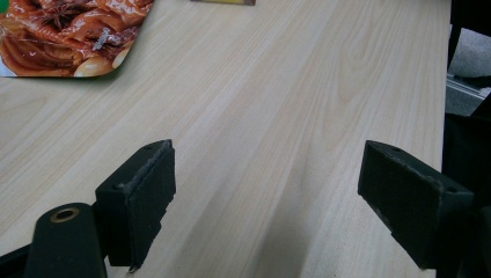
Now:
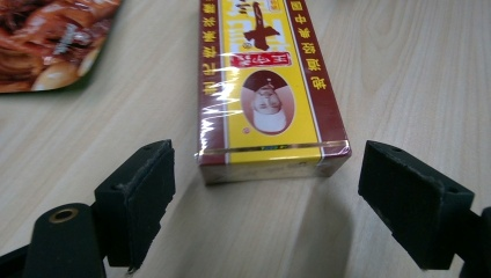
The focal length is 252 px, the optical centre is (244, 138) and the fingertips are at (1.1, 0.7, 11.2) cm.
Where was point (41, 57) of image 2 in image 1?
[81, 51]
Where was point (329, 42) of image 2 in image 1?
[315, 61]
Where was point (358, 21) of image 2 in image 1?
[339, 47]
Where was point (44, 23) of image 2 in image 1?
[85, 25]
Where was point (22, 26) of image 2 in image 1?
[68, 26]
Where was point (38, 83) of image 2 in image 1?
[78, 71]
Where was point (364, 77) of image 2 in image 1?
[340, 90]
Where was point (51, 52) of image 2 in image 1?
[89, 48]
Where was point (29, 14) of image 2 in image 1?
[74, 17]
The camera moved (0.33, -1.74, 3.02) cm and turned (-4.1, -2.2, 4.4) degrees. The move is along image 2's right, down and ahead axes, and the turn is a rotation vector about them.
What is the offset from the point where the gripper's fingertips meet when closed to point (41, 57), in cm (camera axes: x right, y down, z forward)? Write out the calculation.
Same point in image 1: (81, 51)
Lens distortion: small
Corrected for the turn = (81, 51) rotated by (4.1, 2.2, -4.4) degrees = (84, 45)
Disparity in x = 84 - 41 = 43 px
Pixels from centre = 84 - 244 = -160 px
Depth = (focal length × move right - pixels from centre × move ahead) / disparity = (252 × 0.33 - (-160) × 3.02) / 43 = (83.16 - (-483.2)) / 43 = 566.36 / 43 = 13.2 cm
Right of the camera ≈ -10.8 cm
Down from the camera ≈ -4.3 cm
From the fingertips = (right, down, depth) - fingertips = (-10.8, -4.3, 13.2) - (1.1, 0.7, 11.2) = (-11.9, -5.0, 2.0) cm
Between the fingers? no
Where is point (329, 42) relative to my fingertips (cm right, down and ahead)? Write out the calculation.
Same point in image 1: (315, 61)
Lens distortion: small
Corrected for the turn = (315, 61) rotated by (4.1, 2.2, -4.4) degrees = (320, 34)
Disparity in x = 320 - 329 = -9 px, too small to triangulate
Estimated depth ≈ 15.5 cm
Right of the camera = (x - centre x) × depth / focal length = (329 - 244) × 15.5 / 252 = 5.2 cm
Down from the camera = (y - centre y) × depth / focal length = (42 - 138) × 15.5 / 252 = -5.9 cm
From the fingertips = (right, down, depth) - fingertips = (5.2, -5.9, 15.5) - (1.1, 0.7, 11.2) = (4.1, -6.6, 4.3) cm
Between the fingers? no
